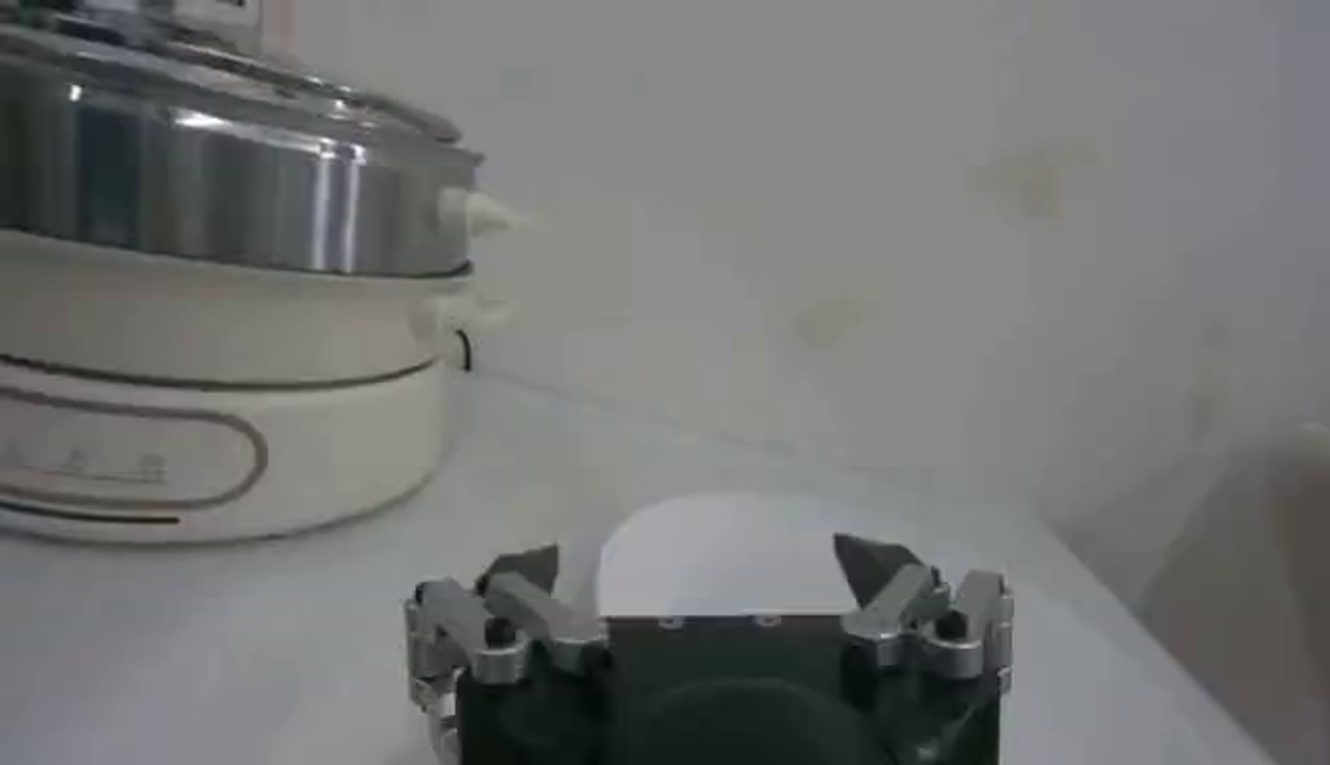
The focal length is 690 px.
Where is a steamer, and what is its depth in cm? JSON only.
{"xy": [208, 200], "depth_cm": 30.8}
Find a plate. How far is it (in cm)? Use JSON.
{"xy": [707, 545], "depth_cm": 45.6}
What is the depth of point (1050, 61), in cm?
60.0
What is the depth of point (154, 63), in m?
0.293
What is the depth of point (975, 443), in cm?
69.0
